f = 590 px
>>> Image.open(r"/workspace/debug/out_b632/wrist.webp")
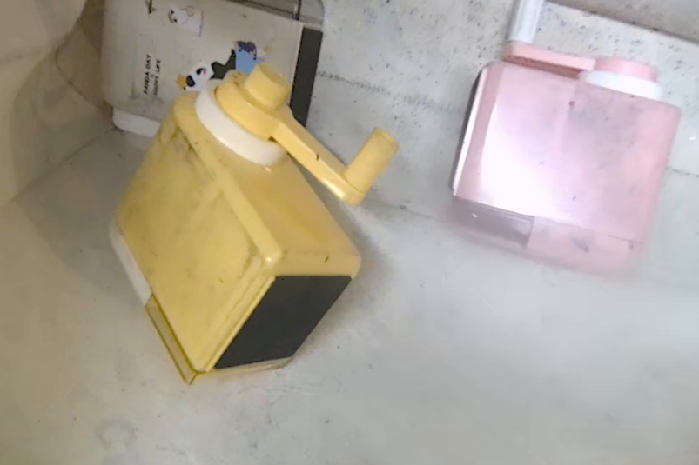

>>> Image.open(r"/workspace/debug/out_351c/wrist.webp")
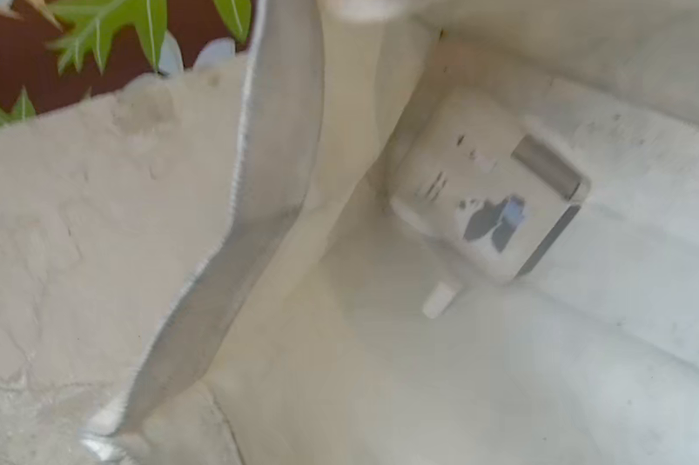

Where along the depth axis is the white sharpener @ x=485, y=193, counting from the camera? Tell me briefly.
11.0 in from the camera.
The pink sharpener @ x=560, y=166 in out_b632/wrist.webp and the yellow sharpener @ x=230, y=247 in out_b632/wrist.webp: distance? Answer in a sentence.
I get 5.0 in.
